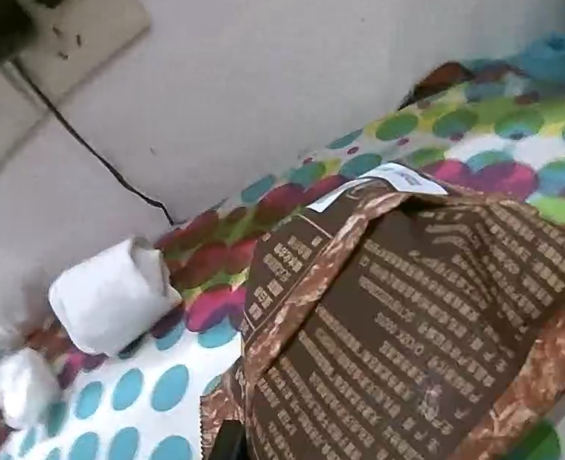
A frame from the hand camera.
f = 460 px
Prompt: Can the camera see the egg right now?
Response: no

Prompt: What is the depth value of pixel (424, 62)? (Unit: cm)
Response: 24.3 cm

Prompt: I'd like to know the distance between pixel (552, 41) and pixel (559, 222). (Unit: cm)
Response: 13.7 cm

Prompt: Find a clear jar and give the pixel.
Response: I can't spot any clear jar.

